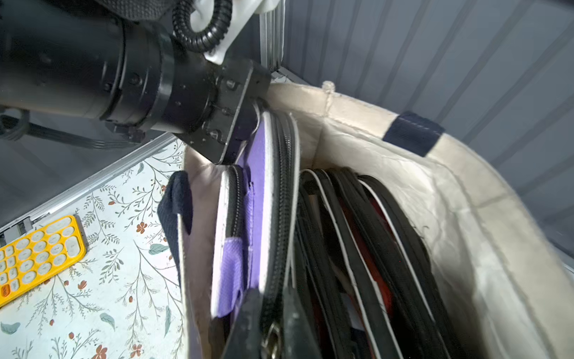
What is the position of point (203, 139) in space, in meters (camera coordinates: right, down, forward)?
(-0.056, -0.025, 0.154)

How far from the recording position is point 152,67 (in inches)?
4.33

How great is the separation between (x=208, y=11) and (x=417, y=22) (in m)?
0.389

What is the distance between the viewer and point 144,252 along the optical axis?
375mm

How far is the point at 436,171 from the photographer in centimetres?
18.9

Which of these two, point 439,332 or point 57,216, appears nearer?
point 439,332

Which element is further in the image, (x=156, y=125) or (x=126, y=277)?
(x=126, y=277)

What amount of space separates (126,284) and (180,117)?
1.086 feet

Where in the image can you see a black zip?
[282,200]

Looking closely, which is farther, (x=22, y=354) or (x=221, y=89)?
(x=22, y=354)

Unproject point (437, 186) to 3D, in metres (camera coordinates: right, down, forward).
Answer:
(0.118, 0.005, 0.193)

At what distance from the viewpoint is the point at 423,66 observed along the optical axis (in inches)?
16.56

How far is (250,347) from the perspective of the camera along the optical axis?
0.058 m

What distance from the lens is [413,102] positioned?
0.466 meters

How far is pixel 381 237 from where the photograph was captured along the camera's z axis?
21.7 cm

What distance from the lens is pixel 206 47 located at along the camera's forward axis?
0.454 ft

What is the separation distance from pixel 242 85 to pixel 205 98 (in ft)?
0.080

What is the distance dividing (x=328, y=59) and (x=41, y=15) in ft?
1.814
